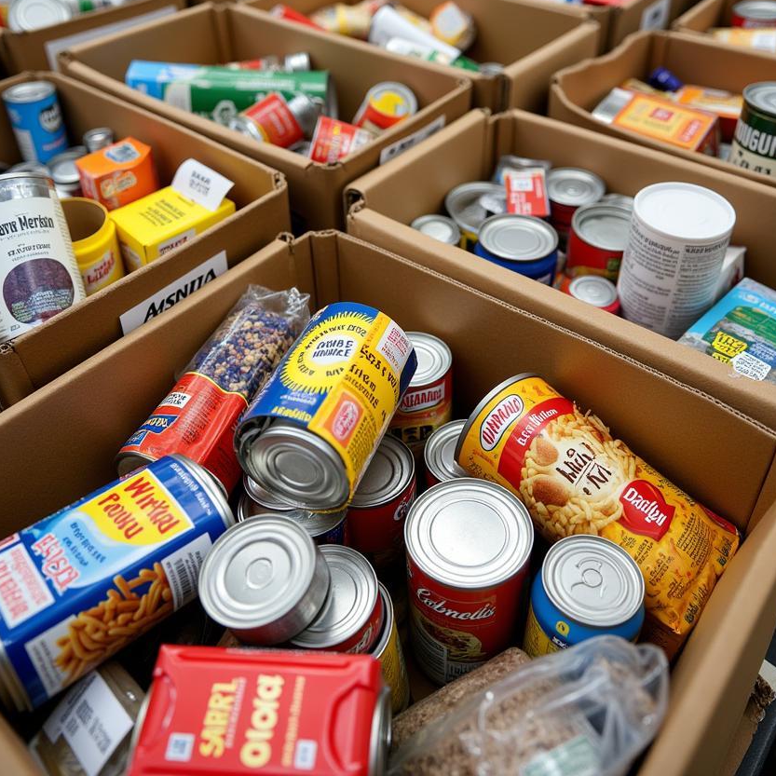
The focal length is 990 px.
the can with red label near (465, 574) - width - 7 cm
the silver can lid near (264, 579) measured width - 7 cm
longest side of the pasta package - 19 cm
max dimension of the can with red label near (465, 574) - 12 cm
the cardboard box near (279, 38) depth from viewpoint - 106 cm
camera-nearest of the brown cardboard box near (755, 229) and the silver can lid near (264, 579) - the silver can lid
